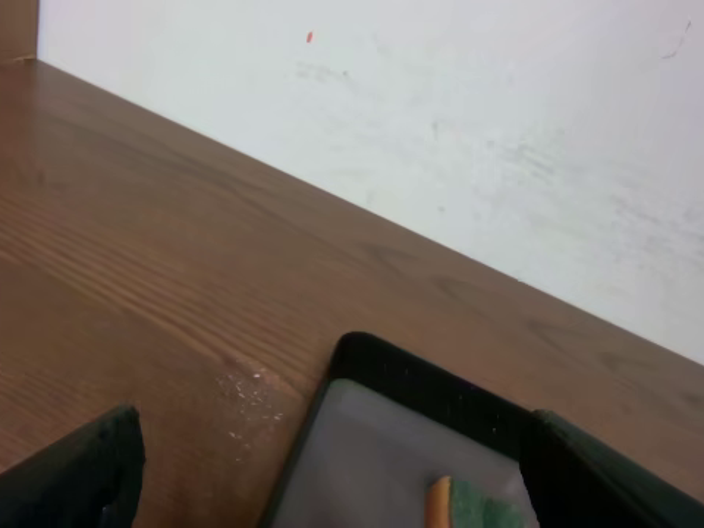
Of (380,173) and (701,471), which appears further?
(380,173)

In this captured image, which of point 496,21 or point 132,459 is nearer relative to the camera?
point 132,459

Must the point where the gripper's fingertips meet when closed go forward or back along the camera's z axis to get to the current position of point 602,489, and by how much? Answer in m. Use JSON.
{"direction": "back", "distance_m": 0.025}

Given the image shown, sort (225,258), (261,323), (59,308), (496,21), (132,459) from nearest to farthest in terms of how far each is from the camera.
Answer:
(132,459), (59,308), (261,323), (225,258), (496,21)

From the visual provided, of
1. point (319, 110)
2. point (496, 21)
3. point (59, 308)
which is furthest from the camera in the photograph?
point (319, 110)

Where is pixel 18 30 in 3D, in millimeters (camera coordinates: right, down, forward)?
(-421, -295, 578)

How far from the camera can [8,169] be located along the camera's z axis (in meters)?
0.407

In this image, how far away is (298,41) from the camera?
21.31 inches

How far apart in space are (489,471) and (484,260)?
33.1 cm

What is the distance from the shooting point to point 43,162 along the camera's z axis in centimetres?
43.8

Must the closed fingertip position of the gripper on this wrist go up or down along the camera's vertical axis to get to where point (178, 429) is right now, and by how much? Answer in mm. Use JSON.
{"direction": "down", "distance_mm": 62}

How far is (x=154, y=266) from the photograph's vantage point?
379mm

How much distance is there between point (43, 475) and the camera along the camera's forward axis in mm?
64

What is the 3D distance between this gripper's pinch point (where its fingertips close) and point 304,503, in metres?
0.199

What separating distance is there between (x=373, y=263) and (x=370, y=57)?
0.230 metres

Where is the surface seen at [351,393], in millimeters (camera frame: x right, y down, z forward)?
(-1, 95, 349)

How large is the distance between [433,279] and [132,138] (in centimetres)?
38.4

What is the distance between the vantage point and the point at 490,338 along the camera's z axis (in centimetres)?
48.8

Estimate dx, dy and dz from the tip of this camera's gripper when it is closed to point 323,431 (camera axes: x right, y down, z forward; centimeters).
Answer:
(-1.4, 7.6, 21.5)

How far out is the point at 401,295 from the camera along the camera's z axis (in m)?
0.488

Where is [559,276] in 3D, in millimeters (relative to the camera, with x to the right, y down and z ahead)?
(262, 16, 611)

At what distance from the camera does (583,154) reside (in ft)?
1.762

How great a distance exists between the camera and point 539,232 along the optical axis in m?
0.590

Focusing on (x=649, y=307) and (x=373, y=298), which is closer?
(x=373, y=298)

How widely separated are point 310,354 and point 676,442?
36.9 centimetres

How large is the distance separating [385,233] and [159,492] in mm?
406

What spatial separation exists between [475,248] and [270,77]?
0.332 m
